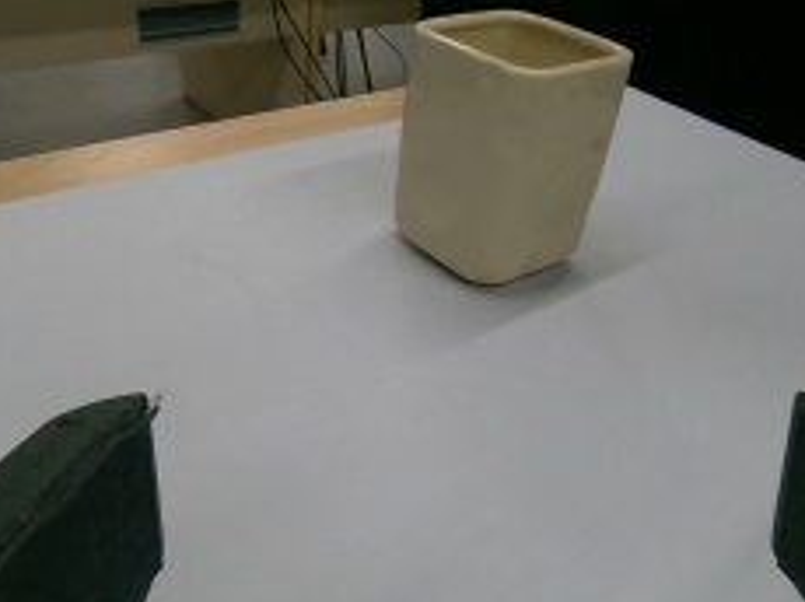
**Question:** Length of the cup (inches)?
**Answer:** 5 inches.

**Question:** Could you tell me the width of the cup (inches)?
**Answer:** 4 inches.

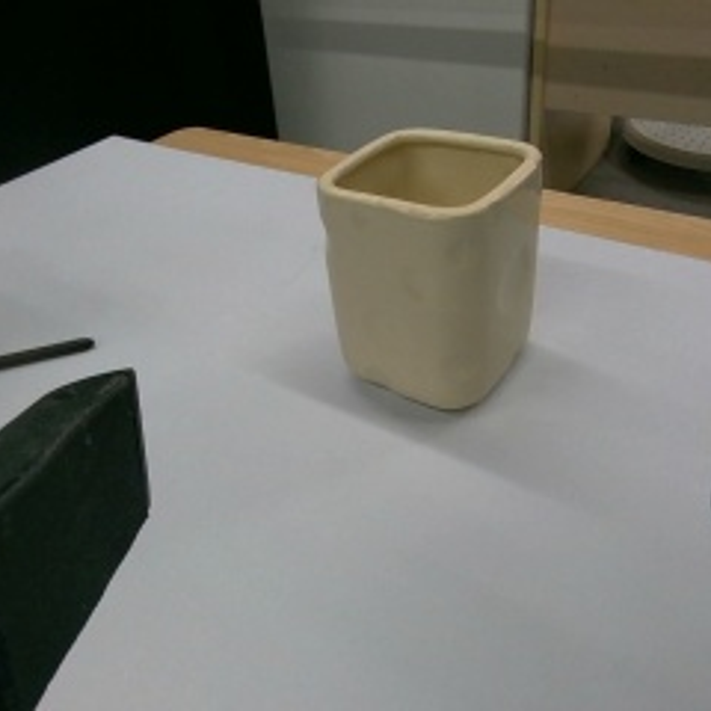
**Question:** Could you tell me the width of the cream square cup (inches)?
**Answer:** 4 inches.

